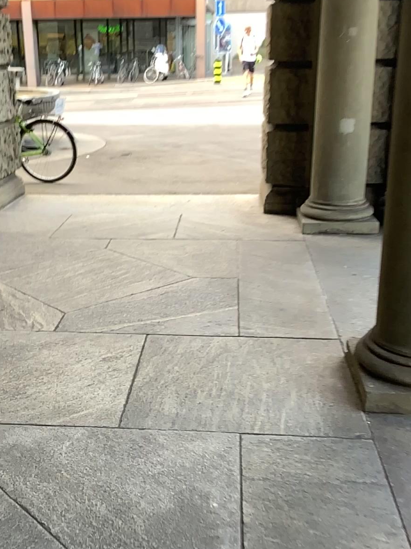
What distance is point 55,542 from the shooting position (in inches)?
89.2

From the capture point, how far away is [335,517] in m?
2.42

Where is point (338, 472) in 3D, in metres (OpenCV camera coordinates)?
(0.47, 0.70, 2.68)

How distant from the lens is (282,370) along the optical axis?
3.49 meters

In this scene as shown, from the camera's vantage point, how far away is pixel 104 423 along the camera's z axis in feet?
9.83

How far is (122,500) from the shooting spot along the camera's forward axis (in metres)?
2.49

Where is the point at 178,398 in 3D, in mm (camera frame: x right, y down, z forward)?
(-119, 535, 3212)

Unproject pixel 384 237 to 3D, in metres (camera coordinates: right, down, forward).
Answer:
(0.75, -0.15, 3.17)

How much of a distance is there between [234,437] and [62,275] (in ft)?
7.41

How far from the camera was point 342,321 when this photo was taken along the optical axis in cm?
407

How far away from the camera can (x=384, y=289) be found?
126 inches

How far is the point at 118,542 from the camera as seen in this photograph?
89.6 inches

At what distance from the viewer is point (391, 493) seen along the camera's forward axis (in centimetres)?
256
